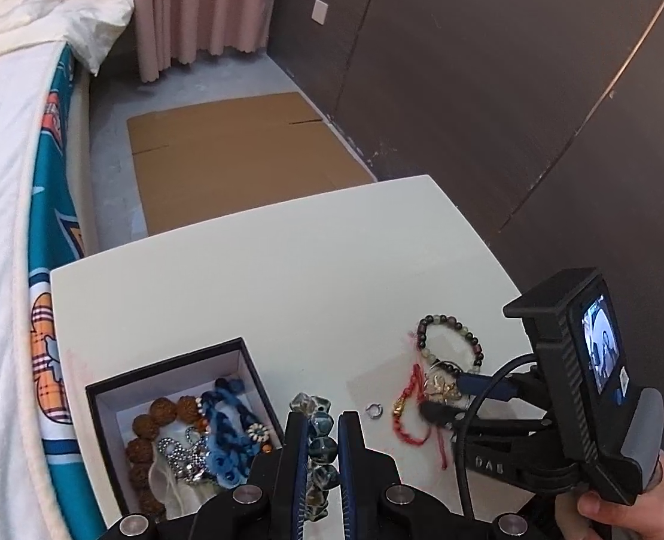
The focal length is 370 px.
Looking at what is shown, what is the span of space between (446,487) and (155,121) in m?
1.335

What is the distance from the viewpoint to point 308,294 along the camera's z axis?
31.6 cm

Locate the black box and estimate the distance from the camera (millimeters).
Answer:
(173,364), 199 millimeters

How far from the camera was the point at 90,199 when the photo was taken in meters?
0.694

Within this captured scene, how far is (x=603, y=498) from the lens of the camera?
0.126 m

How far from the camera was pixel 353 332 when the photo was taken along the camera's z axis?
30.4 centimetres

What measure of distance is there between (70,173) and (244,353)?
62.8 cm

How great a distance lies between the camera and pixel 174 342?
0.858ft

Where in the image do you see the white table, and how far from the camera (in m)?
(288, 270), 0.325 m

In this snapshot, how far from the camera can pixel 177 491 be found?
0.579 feet

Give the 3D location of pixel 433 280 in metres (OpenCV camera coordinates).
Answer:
(0.101, 0.009, 0.358)

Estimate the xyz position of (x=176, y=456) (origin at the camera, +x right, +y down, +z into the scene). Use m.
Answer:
(-0.099, 0.115, 0.196)

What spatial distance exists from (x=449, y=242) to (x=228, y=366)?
0.276 meters

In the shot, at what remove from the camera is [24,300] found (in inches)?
9.61

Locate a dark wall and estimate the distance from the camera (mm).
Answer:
[557,90], 559 mm

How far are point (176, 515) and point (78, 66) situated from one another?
1.119 meters

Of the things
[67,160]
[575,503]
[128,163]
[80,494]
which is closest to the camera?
[575,503]

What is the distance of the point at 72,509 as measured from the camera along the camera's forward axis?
0.167m

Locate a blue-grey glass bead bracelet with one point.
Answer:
(322, 451)

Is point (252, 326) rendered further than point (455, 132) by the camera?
No

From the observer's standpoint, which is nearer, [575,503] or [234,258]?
[575,503]
